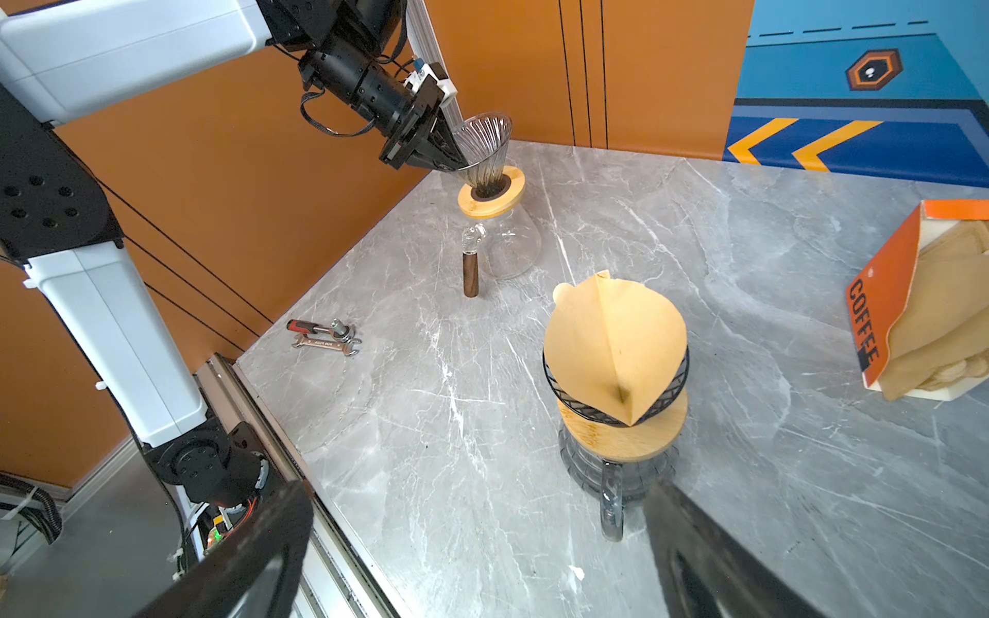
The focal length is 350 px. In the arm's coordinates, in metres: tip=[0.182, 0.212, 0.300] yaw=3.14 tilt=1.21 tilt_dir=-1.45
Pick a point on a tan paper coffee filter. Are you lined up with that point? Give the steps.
Tan paper coffee filter: pixel (616, 331)
Where the gripper would land if it went straight down: (585, 585)
Error right in the image: about 0.065 m
Error up in the image: about 0.133 m
Image right, in the arm's axes = (cos(yaw), sin(yaw)) = (cos(3.14), sin(3.14)) = (-1.000, 0.002)
Image up, in the arm's axes = (-sin(yaw), cos(yaw)) = (-0.002, -1.000)
Move = error right * image right + error up * image up = 0.065 * (-1.000, 0.002) + 0.133 * (-0.002, -1.000) = (-0.065, -0.133) m
Target = tip + move = (0.182, 0.212) + (-0.065, -0.133) = (0.117, 0.079) m
Length of the move = sqrt((-0.065)^2 + (-0.133)^2) = 0.148 m
Lined up (within 0.02 m)? 0.148 >= 0.02, so no
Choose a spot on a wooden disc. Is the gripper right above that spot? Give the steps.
Wooden disc: pixel (626, 445)
Where the gripper would land if it went straight down: (585, 585)
Error right in the image: about 0.055 m
Error up in the image: about 0.069 m
Image right, in the arm's axes = (cos(yaw), sin(yaw)) = (cos(3.14), sin(3.14)) = (-1.000, 0.002)
Image up, in the arm's axes = (-sin(yaw), cos(yaw)) = (-0.002, -1.000)
Move = error right * image right + error up * image up = 0.055 * (-1.000, 0.002) + 0.069 * (-0.002, -1.000) = (-0.055, -0.069) m
Target = tip + move = (0.182, 0.212) + (-0.055, -0.069) = (0.127, 0.143) m
Length of the move = sqrt((-0.055)^2 + (-0.069)^2) = 0.088 m
Lined up (within 0.02 m)? 0.088 >= 0.02, so no
